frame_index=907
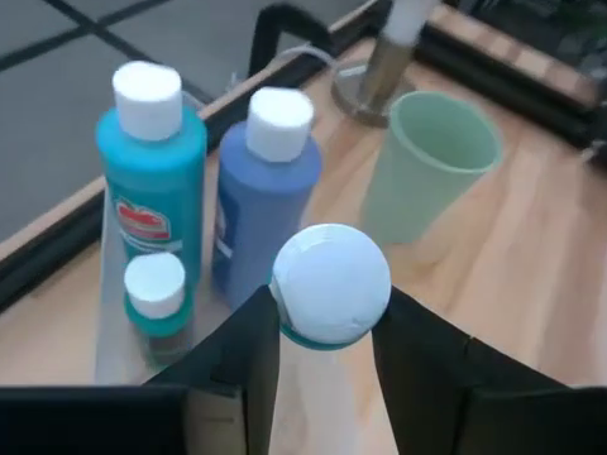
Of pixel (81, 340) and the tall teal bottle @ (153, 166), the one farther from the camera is pixel (81, 340).
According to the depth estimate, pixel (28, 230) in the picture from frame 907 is 0.28 metres from the camera.
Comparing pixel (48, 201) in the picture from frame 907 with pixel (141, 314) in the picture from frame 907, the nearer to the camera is pixel (141, 314) in the picture from frame 907.
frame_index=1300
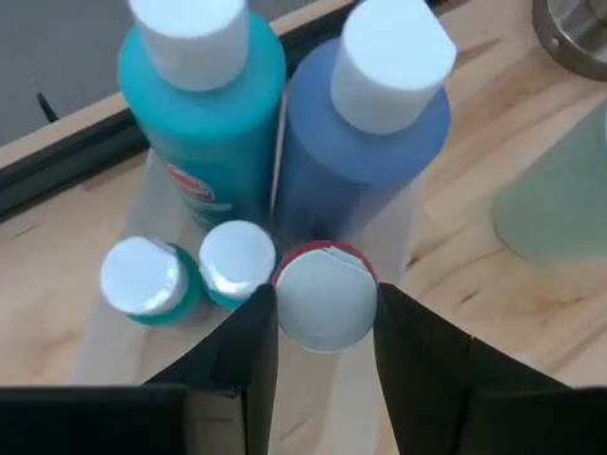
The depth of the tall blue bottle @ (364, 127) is 0.11 metres.
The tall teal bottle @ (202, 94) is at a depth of 0.11 metres.
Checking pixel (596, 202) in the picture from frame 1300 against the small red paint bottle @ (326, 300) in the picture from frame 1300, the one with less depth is the small red paint bottle @ (326, 300) in the picture from frame 1300.
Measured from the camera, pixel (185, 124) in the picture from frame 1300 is 0.12 metres away.
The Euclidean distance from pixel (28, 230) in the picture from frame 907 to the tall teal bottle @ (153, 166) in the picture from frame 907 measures 0.17 metres.
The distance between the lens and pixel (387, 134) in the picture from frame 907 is 0.29 metres.
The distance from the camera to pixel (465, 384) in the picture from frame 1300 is 0.06 metres.
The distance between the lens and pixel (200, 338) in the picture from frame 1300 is 0.23 metres.
